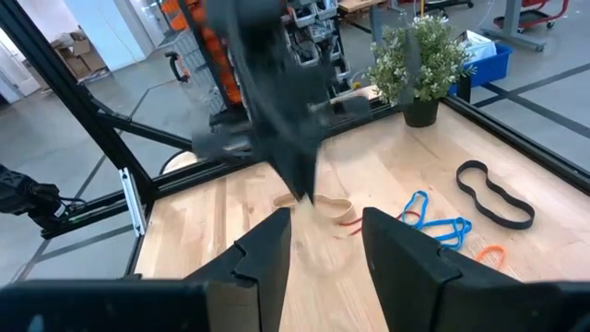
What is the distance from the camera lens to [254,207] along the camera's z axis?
1.948ft

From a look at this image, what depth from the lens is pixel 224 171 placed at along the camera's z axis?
2.336ft

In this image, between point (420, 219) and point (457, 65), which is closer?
point (420, 219)

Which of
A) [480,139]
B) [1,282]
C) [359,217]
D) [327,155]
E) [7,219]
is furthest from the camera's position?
[7,219]

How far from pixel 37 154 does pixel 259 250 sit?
476.5 centimetres

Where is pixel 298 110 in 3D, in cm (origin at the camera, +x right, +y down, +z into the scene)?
(0.2, -4.7, 24.3)

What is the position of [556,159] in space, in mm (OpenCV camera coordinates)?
(397, -13, 450)

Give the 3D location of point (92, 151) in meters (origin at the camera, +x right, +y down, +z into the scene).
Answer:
(-2.211, -0.175, 3.205)

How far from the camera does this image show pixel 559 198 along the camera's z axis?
0.418 meters

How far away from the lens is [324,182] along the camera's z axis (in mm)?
592

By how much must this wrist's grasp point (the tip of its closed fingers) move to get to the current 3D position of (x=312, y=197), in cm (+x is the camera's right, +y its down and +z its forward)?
(0.6, 1.1, 18.7)

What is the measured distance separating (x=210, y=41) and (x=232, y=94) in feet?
1.502

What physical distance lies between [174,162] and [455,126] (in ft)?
2.276

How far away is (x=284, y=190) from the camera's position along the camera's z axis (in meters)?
0.609

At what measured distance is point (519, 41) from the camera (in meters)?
2.537

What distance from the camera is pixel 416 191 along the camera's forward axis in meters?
0.504

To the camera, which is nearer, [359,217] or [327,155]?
[359,217]

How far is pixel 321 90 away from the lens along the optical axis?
239 mm

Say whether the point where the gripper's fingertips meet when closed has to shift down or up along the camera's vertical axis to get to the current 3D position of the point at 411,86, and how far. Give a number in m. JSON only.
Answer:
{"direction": "up", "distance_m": 0.164}

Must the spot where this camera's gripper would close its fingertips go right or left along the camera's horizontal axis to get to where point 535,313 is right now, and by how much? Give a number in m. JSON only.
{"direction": "right", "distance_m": 0.020}

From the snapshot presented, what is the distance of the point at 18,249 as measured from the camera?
7.253ft

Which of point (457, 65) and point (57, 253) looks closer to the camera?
point (457, 65)

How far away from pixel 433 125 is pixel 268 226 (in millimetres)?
631

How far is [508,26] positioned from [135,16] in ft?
17.075

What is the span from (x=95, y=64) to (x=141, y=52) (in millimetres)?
818

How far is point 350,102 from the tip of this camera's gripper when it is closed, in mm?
215

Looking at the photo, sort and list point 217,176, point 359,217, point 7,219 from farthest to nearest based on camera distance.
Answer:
1. point 7,219
2. point 217,176
3. point 359,217
